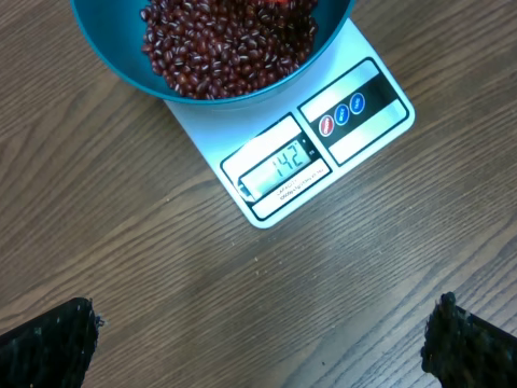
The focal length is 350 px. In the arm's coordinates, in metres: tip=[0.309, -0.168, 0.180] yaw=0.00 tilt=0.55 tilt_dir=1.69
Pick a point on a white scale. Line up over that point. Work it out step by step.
White scale: pixel (281, 144)
Going straight down, the gripper lands at: (282, 257)
Gap right in the picture ≈ -0.001 m
Gap up in the picture ≈ 0.086 m
Picture right, in the arm's axes = (cos(yaw), sin(yaw)) = (cos(0.00), sin(0.00)) = (1.000, 0.000)
Picture up, in the arm's axes = (-sin(yaw), cos(yaw)) = (0.000, 1.000)
Move = gap right × picture right + gap up × picture up = -0.001 × (1.000, 0.000) + 0.086 × (0.000, 1.000) = (-0.001, 0.086) m
Goal = tip + move = (0.309, -0.168) + (-0.001, 0.086) = (0.308, -0.082) m
Distance to move = √((-0.001)² + 0.086²) = 0.086 m
Lined up to begin with (within 0.02 m)? 0.086 ≥ 0.02, so no
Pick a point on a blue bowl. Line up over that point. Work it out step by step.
Blue bowl: pixel (111, 25)
Going straight down, the gripper lands at: (282, 257)
Gap right in the picture ≈ -0.110 m
Gap up in the picture ≈ 0.152 m
Picture right, in the arm's axes = (cos(yaw), sin(yaw)) = (cos(0.00), sin(0.00)) = (1.000, 0.000)
Picture up, in the arm's axes = (-sin(yaw), cos(yaw)) = (0.000, 1.000)
Move = gap right × picture right + gap up × picture up = -0.110 × (1.000, 0.000) + 0.152 × (0.000, 1.000) = (-0.110, 0.152) m
Goal = tip + move = (0.309, -0.168) + (-0.110, 0.152) = (0.199, -0.016) m
Distance to move = √((-0.110)² + 0.152²) = 0.188 m
Lined up to begin with (within 0.02 m)? 0.188 ≥ 0.02, so no
